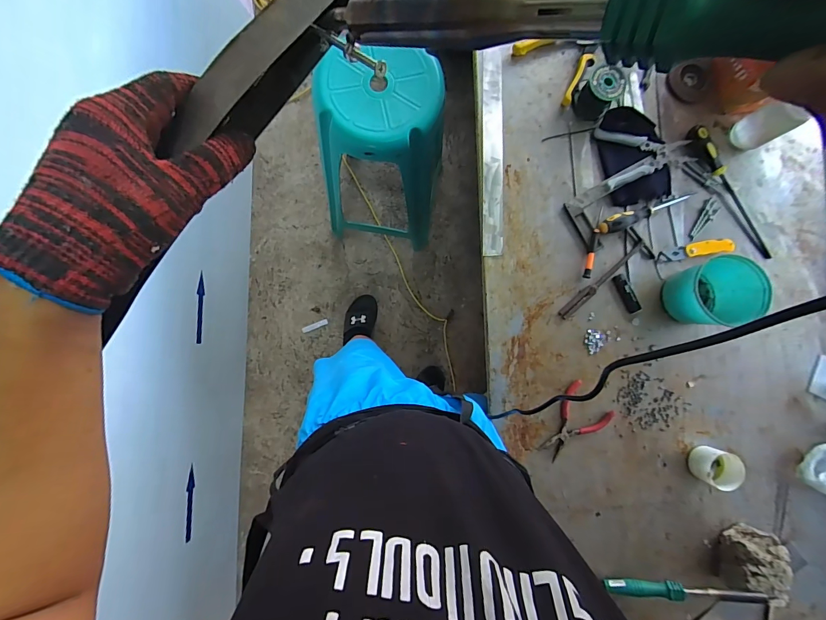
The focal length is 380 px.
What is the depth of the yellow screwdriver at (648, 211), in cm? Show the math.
Edges: (597, 231), (691, 194)
Real span across the view ≈ 19.4 cm
Span in pixels = sqrt((691 - 597)^2 + (231 - 194)^2) = 101 px
Depth = focal length * real span / span in pixels = 380 * 19.4 / 101 = 73.0 cm
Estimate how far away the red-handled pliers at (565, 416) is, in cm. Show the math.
Edges: (579, 380), (553, 462)
Real span across the view ≈ 16.3 cm
Span in pixels = sqrt((579 - 553)^2 + (462 - 380)^2) = 86 px
Depth = focal length * real span / span in pixels = 380 * 16.3 / 86 = 72.0 cm
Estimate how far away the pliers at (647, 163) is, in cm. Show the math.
Edges: (594, 129), (688, 142)
Real span across the view ≈ 18.8 cm
Span in pixels = sqrt((688 - 594)^2 + (142 - 129)^2) = 95 px
Depth = focal length * real span / span in pixels = 380 * 18.8 / 95 = 75.2 cm
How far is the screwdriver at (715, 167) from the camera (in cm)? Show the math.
Edges: (695, 125), (764, 258)
Real span across the view ≈ 29.9 cm
Span in pixels = sqrt((764 - 695)^2 + (258 - 125)^2) = 150 px
Depth = focal length * real span / span in pixels = 380 * 29.9 / 150 = 75.7 cm
